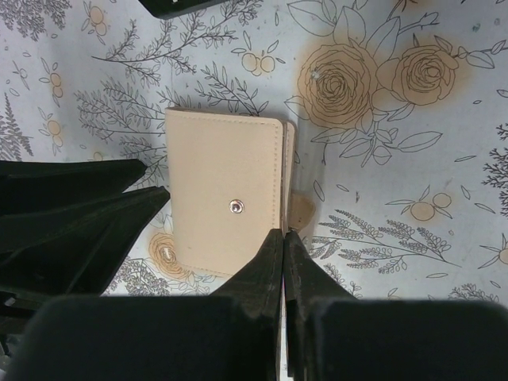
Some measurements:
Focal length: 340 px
(1) So how far away from us is the wallet at [230, 150] in this picture?
Solution: 18.8 cm
(2) I'm about to grab the wallet at [230, 150]. How wide is it?
Solution: 7.3 cm
